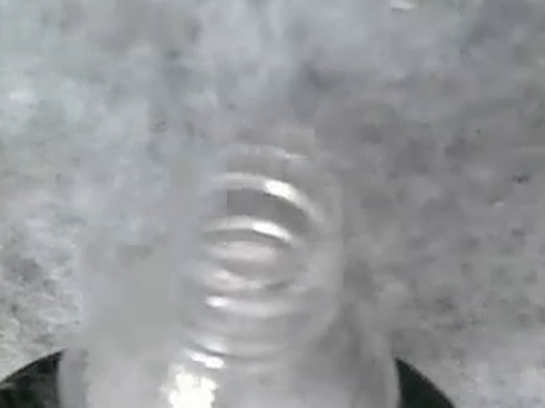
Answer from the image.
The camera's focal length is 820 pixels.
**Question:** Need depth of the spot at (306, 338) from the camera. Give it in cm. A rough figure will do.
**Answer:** Approx. 11 centimetres.

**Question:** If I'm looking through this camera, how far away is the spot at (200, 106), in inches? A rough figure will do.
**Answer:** Approx. 4 inches.

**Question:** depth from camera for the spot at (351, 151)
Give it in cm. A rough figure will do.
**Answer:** Approx. 11 centimetres.

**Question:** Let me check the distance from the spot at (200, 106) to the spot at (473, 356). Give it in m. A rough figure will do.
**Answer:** Approx. 0.06 metres.

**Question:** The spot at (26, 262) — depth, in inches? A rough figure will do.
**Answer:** Approx. 5 inches.

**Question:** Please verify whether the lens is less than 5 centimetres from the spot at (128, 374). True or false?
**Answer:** False.

